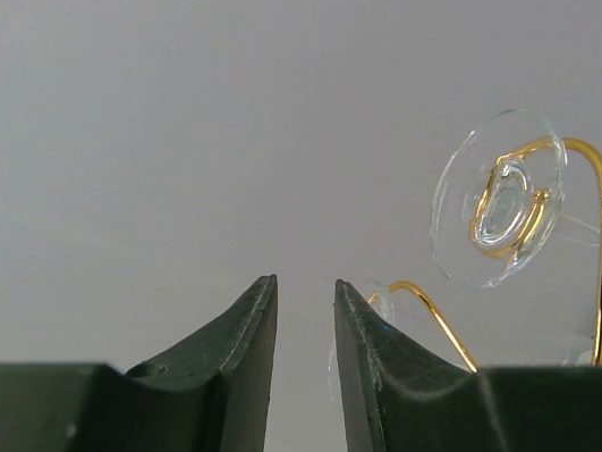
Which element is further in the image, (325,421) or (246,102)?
(325,421)

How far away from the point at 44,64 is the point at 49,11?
0.124 ft

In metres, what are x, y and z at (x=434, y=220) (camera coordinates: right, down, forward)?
(0.128, -0.005, 0.424)

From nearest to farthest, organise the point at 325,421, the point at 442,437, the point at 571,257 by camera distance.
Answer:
the point at 442,437 < the point at 571,257 < the point at 325,421

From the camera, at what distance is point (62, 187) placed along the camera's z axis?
0.383 metres

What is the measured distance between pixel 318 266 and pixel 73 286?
9.08 inches

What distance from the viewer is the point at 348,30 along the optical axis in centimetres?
35.2

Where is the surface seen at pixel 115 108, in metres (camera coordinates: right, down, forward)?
(-0.151, -0.095, 0.364)

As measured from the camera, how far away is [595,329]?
0.478 meters

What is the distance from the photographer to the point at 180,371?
0.235 feet

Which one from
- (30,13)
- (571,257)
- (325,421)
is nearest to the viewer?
(30,13)

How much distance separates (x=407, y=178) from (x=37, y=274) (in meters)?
0.349

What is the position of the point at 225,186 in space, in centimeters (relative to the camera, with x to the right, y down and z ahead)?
(-6.7, -3.4, 39.4)

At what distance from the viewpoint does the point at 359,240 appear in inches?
16.69

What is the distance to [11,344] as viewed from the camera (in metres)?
0.431

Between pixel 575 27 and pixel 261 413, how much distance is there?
0.418 metres

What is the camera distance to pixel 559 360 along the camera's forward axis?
0.504m

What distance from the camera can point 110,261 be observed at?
0.412 metres

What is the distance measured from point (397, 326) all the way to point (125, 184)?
0.992ft

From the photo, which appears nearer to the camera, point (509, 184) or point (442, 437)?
point (442, 437)

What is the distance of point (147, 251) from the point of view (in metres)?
0.411

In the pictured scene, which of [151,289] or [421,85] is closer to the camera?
[421,85]

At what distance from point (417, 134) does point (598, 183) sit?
7.69 inches
